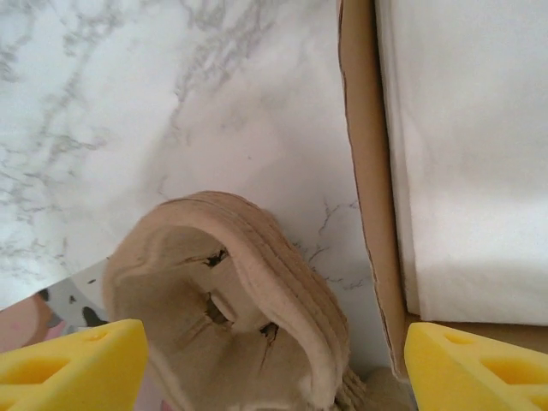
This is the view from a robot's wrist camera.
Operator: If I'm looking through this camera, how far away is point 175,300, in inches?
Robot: approximately 7.1 inches
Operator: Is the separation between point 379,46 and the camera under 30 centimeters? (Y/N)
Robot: Y
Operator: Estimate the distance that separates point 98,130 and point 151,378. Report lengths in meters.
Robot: approximately 0.155 meters
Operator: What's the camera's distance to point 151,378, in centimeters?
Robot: approximately 16.9 centimeters
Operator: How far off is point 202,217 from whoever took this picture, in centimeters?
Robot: approximately 12.1 centimeters
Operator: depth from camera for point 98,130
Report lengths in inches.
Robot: approximately 8.6 inches
